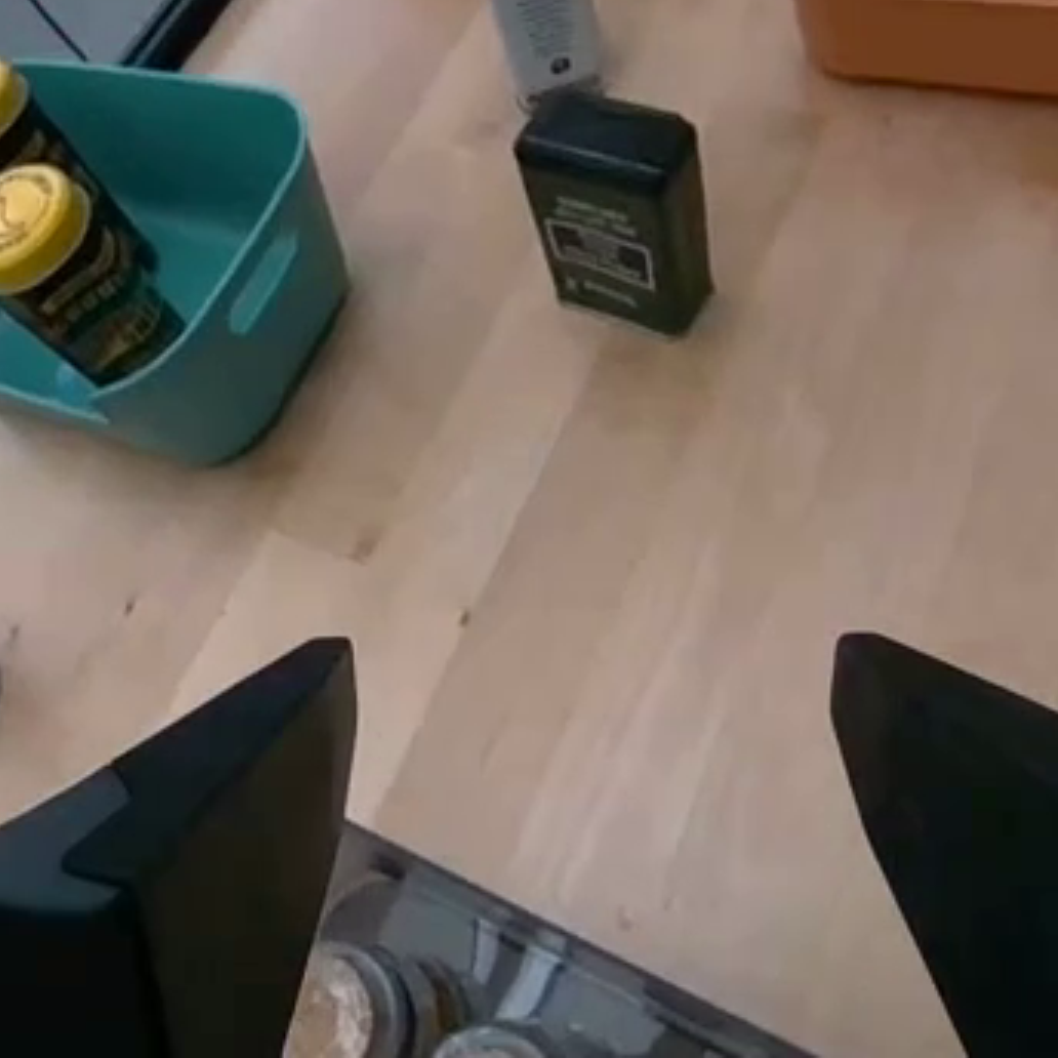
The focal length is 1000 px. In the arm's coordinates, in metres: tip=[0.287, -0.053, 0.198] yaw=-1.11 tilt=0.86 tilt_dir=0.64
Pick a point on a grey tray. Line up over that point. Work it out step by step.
Grey tray: at (453, 933)
Going straight down, the gripper lands at: (668, 915)
Gap right in the picture: about -0.065 m
Gap up in the picture: about -0.003 m
Picture right, in the arm's axes = (cos(yaw), sin(yaw)) = (cos(-1.11), sin(-1.11)) = (0.445, -0.896)
Picture up, in the arm's axes = (-sin(yaw), cos(yaw)) = (0.896, 0.445)
Move = gap right * picture right + gap up * picture up = -0.065 * (0.445, -0.896) + (-0.003) * (0.896, 0.445) = (-0.032, 0.057) m
Goal = tip + move = (0.287, -0.053) + (-0.032, 0.057) = (0.255, 0.004) m
Distance to move = sqrt((-0.032)^2 + 0.057^2) = 0.065 m
Lined up before the move (within 0.02 m)? 0.065 >= 0.02, so no
